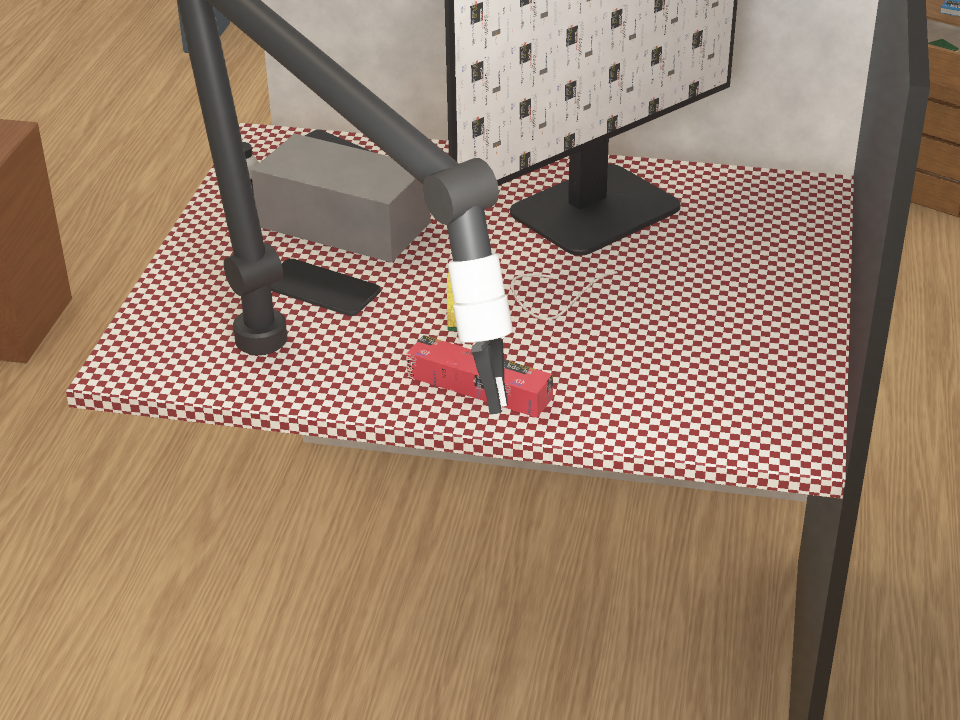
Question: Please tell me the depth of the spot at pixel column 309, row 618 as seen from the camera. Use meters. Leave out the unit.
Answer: 2.94

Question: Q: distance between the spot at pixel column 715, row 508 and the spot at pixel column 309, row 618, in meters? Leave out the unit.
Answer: 0.81

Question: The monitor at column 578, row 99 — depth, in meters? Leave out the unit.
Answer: 2.31

